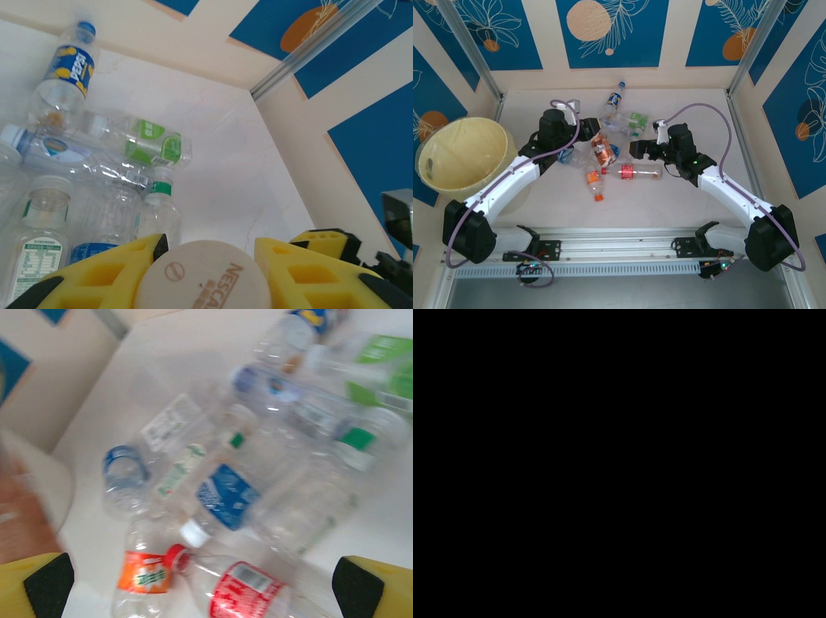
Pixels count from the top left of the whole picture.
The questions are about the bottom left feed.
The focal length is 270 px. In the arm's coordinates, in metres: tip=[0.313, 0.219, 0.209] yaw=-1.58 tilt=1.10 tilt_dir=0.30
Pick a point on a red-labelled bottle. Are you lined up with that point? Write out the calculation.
Red-labelled bottle: at (254, 598)
Spot straight below the gripper: (310, 607)
Offset right in the image ≈ -0.031 m
Offset up in the image ≈ 0.004 m
Image right, in the arm's axes = (cos(yaw), sin(yaw)) = (cos(-1.58), sin(-1.58)) = (-0.009, -1.000)
Image up, in the arm's axes = (-sin(yaw), cos(yaw)) = (1.000, -0.009)
Move = offset right · image right + offset up · image up = -0.031 · (-0.009, -1.000) + 0.004 · (1.000, -0.009) = (0.004, 0.031) m
New position = tip + move = (0.313, 0.219) + (0.004, 0.031) = (0.317, 0.250) m
Length of the move = √(0.004² + 0.031²) = 0.031 m
Lined up (within 0.02 m)? 0.031 ≥ 0.02, so no
